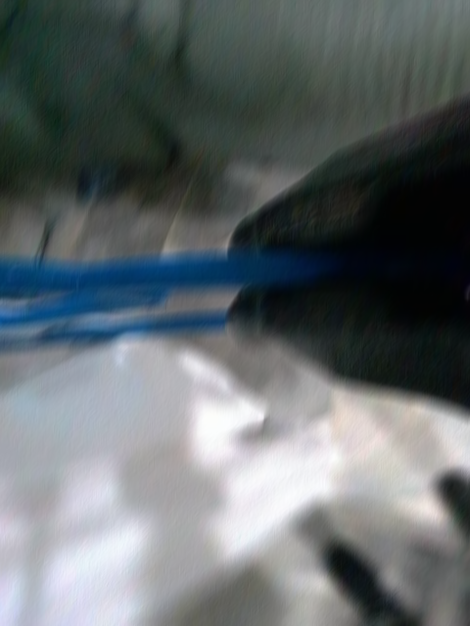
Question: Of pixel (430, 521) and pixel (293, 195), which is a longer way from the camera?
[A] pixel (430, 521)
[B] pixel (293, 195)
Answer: [A]

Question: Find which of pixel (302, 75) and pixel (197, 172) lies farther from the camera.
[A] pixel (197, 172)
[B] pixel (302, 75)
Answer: [A]

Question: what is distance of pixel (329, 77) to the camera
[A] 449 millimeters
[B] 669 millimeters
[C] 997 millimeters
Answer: [A]

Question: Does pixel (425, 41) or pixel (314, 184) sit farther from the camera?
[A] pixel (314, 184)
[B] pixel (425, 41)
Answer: [B]

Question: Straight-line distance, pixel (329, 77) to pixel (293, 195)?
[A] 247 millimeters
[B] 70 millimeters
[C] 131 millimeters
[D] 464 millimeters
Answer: [D]

